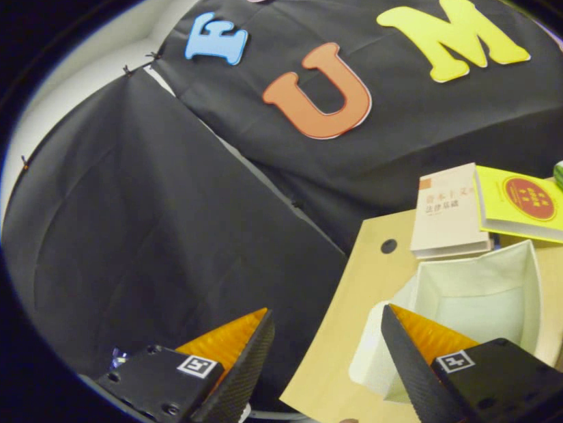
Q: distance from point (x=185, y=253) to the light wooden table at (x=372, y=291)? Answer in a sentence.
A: The straight-line distance between point (x=185, y=253) and the light wooden table at (x=372, y=291) is 72.3 centimetres.
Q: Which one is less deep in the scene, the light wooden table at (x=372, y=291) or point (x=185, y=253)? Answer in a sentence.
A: The light wooden table at (x=372, y=291) and point (x=185, y=253) differ in depth, and the closer of them is the light wooden table at (x=372, y=291).
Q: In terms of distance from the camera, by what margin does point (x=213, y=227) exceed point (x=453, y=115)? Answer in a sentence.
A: Relative to point (x=453, y=115), point (x=213, y=227) is further back by 49.7 centimetres.
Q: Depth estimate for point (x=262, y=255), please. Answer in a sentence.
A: The range from the camera to point (x=262, y=255) is 93.4 centimetres.
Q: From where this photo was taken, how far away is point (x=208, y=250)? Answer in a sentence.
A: The image puts point (x=208, y=250) at a depth of 87.3 centimetres.
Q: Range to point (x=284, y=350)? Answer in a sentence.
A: Point (x=284, y=350) is at a depth of 85.9 centimetres.
